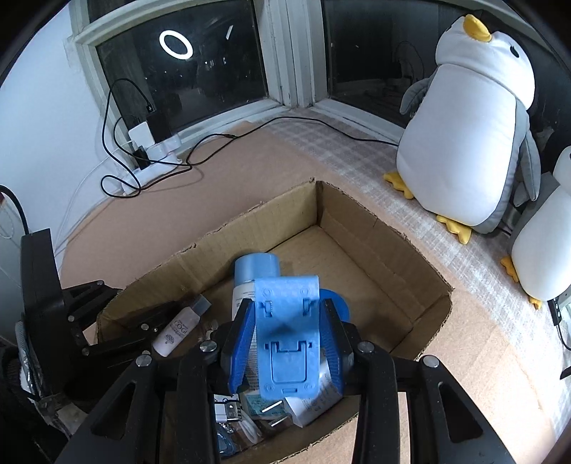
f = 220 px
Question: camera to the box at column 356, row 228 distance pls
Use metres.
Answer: 0.199 metres

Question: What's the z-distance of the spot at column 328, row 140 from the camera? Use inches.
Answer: 14.7 inches

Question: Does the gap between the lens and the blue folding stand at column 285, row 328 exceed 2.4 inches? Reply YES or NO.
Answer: YES

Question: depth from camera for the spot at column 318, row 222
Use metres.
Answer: 0.246 metres

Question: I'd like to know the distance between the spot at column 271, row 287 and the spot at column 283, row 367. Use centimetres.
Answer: 4.6 centimetres

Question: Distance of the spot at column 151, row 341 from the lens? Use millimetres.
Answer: 158 millimetres

